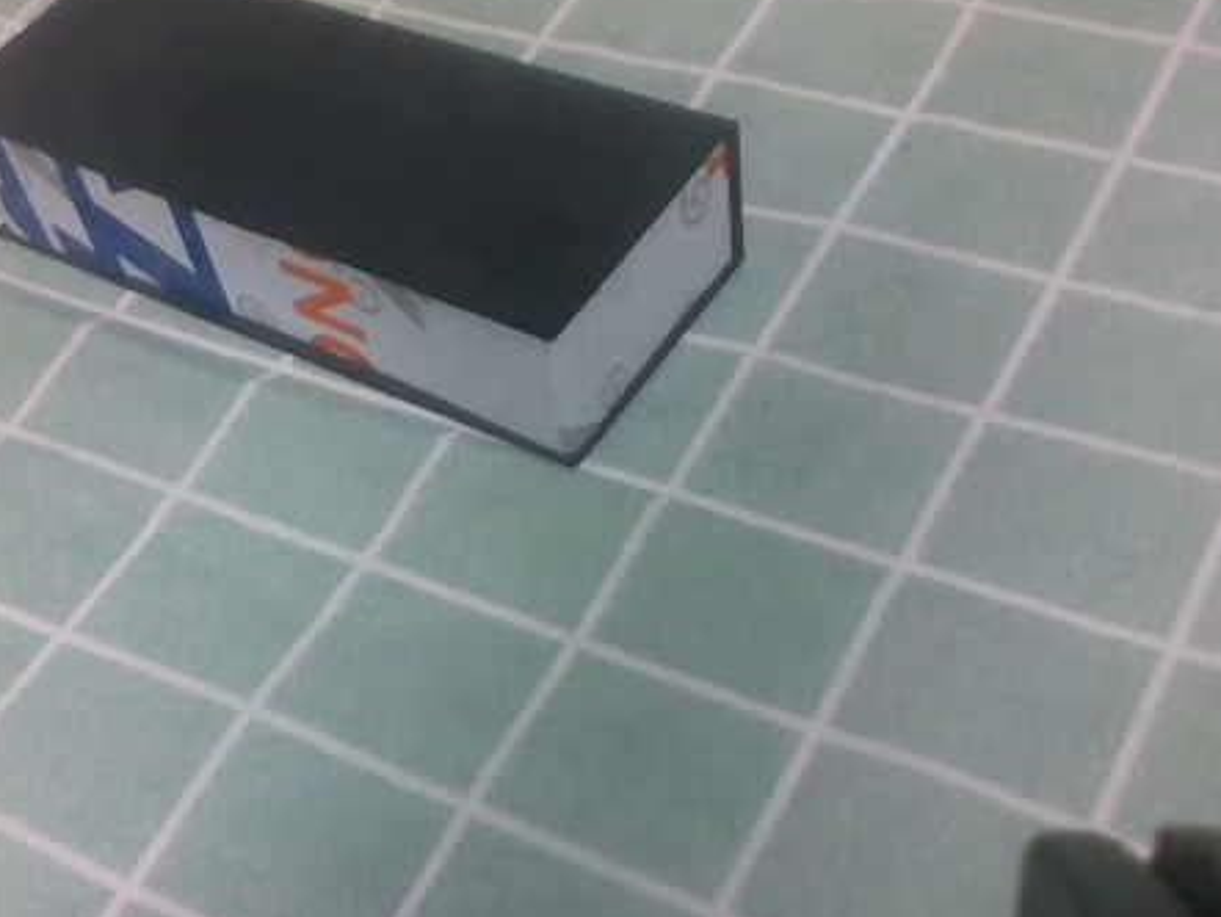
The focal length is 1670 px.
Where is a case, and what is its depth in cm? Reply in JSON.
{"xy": [335, 139], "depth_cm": 36.2}
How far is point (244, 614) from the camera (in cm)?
33.7
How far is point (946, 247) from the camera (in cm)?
36.8
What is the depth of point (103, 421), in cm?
37.5
